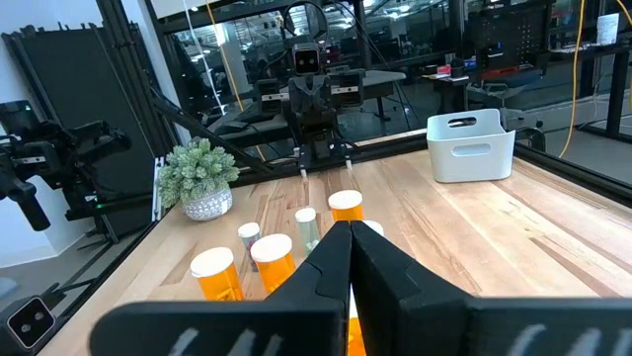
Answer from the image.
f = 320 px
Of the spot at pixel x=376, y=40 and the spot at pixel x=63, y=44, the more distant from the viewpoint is the spot at pixel x=376, y=40.
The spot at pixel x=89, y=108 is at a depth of 7 ft.
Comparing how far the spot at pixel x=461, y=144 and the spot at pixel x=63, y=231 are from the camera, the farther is the spot at pixel x=63, y=231.
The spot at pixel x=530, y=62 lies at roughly 7 ft from the camera.
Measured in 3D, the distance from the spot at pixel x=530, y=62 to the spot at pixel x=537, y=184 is 7 ft.
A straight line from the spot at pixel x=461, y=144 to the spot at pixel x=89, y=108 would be 8 ft long.
